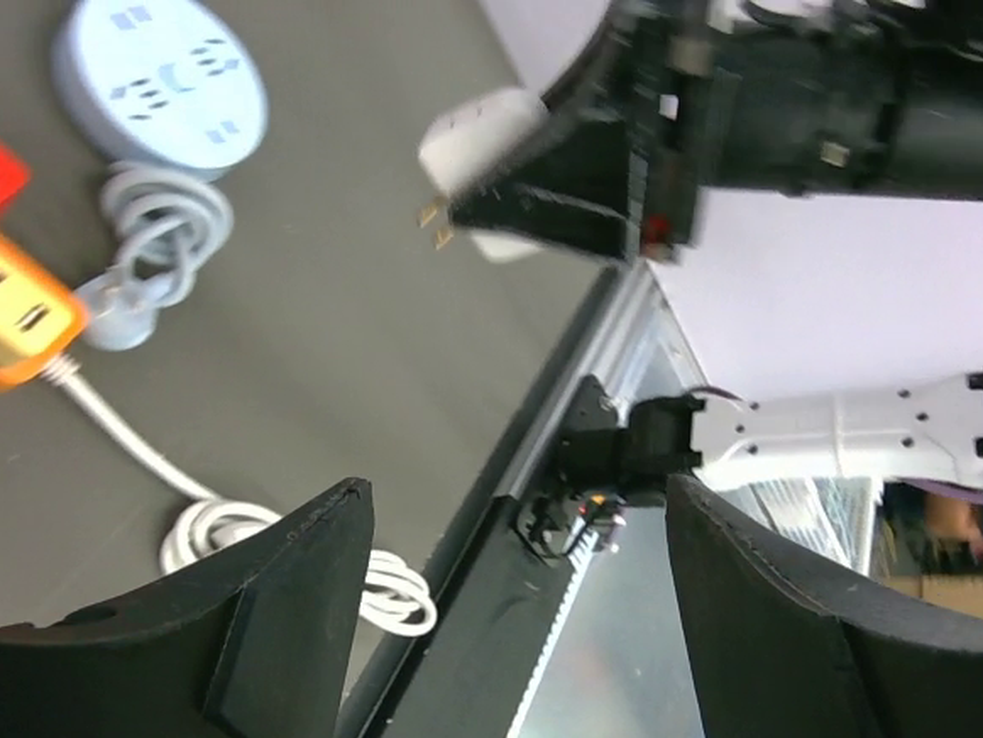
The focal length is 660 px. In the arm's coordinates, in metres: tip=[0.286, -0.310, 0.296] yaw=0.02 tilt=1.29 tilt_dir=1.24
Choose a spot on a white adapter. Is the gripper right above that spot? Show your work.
White adapter: pixel (156, 80)
Going straight down, the gripper lands at: (98, 537)
Offset right in the image ≈ -0.019 m, ignoring height (the point only appears right of the landing spot because of the viewpoint)
Offset up in the image ≈ 0.235 m
Image right, in the arm's axes = (cos(yaw), sin(yaw)) = (cos(0.02), sin(0.02)) = (1.000, 0.020)
Image up, in the arm's axes = (-sin(yaw), cos(yaw)) = (-0.020, 1.000)
Move = offset right × image right + offset up × image up = -0.019 × (1.000, 0.020) + 0.235 × (-0.020, 1.000) = (-0.024, 0.235) m
Goal = tip + move = (0.286, -0.310) + (-0.024, 0.235) = (0.262, -0.075) m
Distance to move = √((-0.024)² + 0.235²) = 0.236 m
Lined up (within 0.02 m)? 0.236 ≥ 0.02, so no
